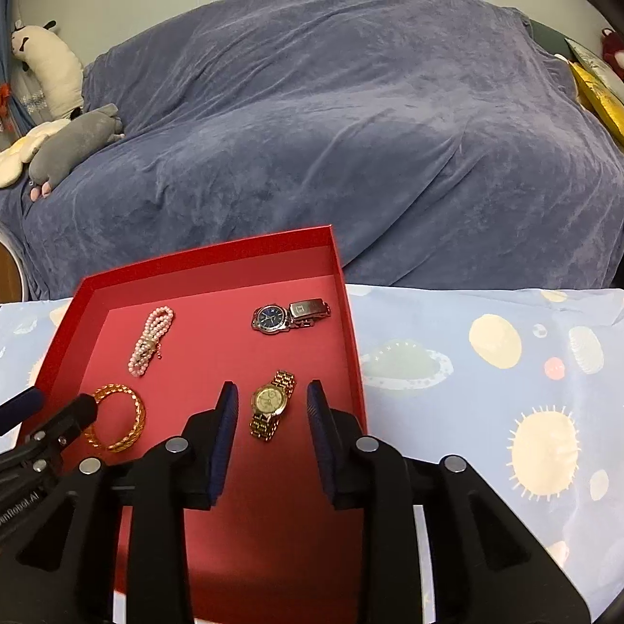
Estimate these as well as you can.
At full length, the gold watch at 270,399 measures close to five centimetres.
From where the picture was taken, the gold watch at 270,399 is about seventeen centimetres away.
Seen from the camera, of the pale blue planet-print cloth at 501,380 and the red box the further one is the pale blue planet-print cloth.
